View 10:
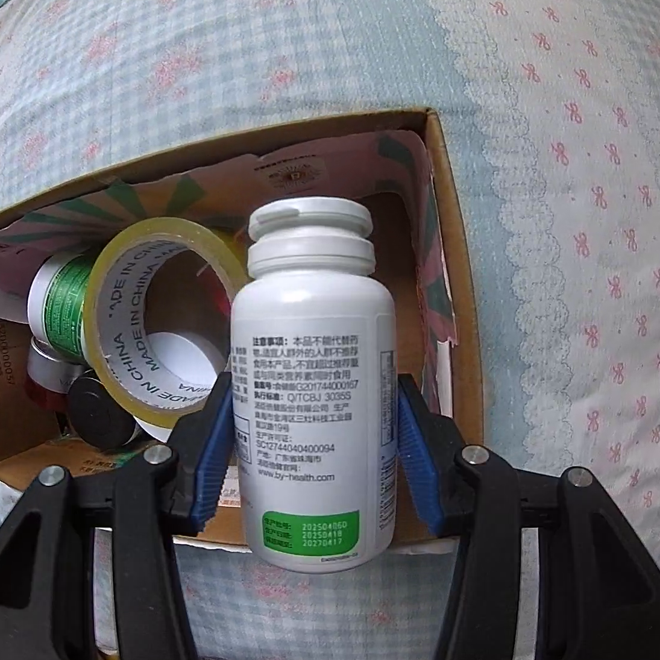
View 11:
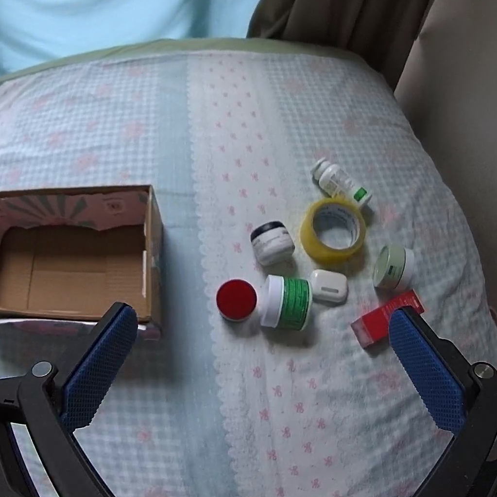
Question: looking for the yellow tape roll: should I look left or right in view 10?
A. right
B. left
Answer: B. left

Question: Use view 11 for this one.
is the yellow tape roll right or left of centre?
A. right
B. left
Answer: A. right

